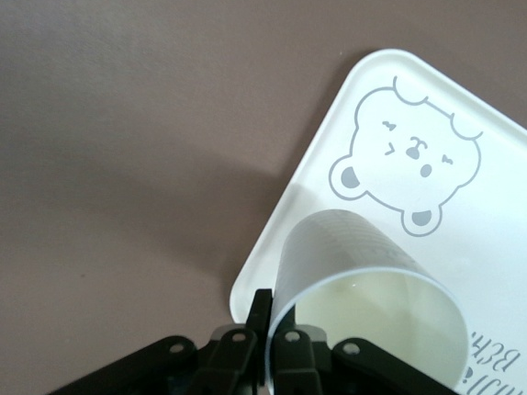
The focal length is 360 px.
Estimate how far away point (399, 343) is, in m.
0.16
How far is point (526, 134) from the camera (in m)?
0.25
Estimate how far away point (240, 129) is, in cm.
23.4
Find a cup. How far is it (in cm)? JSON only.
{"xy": [352, 285], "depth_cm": 20.8}
